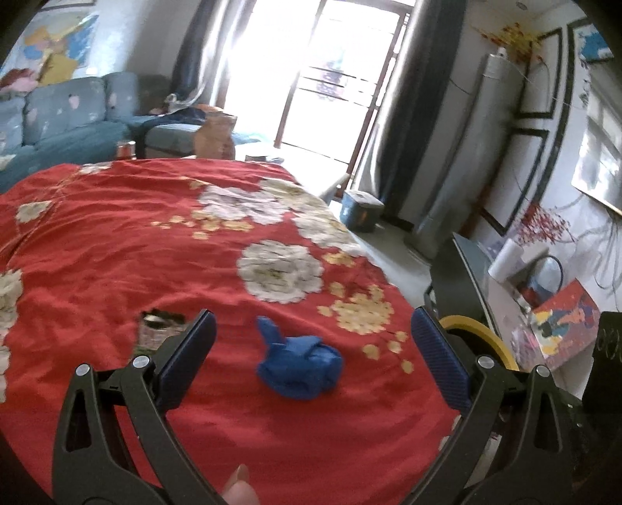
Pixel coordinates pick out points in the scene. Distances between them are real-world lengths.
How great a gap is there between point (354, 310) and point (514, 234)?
50.81 inches

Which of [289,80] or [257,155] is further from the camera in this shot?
[289,80]

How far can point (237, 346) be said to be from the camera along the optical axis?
19.8 centimetres

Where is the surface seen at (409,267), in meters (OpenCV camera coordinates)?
(0.693, 0.142, 1.589)

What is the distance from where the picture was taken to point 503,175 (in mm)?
1322

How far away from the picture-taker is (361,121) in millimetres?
2016

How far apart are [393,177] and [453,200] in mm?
518

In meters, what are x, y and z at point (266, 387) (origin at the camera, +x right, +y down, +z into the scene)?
(-0.036, 0.116, 0.172)

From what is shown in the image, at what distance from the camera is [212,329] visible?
3.97 inches

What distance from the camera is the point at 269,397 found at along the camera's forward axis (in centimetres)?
16.6

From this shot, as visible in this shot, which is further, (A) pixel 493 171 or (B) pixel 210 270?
(A) pixel 493 171

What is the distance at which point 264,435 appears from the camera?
136mm

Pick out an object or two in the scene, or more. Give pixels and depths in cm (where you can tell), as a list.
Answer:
- colourful book (564, 326)
- crumpled blue wad (299, 367): 17.3 cm
- red flowered cloth (155, 240): 26.6 cm
- desk (516, 310)

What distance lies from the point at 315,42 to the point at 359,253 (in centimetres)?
244.8

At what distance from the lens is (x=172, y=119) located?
159.6cm

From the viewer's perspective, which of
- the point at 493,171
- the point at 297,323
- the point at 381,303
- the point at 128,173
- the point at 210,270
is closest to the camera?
the point at 297,323

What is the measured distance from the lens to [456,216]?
1.59 meters

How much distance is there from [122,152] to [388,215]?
6.520 ft
